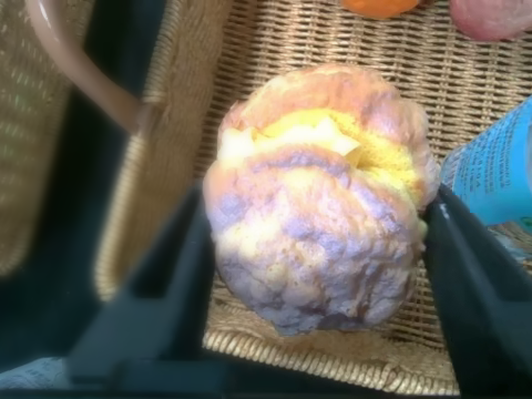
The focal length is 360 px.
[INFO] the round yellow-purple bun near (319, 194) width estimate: 6.2 centimetres
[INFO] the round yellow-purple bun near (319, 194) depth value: 8.2 centimetres
